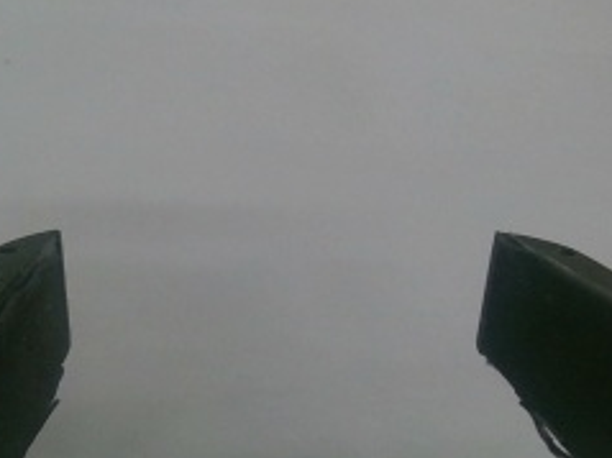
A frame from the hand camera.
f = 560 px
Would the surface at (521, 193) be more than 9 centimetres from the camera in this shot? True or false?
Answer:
True.
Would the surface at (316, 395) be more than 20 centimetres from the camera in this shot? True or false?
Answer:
False.
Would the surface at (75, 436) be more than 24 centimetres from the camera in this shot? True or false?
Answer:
False.
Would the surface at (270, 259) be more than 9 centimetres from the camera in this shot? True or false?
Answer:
True.
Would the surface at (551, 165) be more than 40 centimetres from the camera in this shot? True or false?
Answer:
False.
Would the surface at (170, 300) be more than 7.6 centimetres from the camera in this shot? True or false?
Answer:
True.
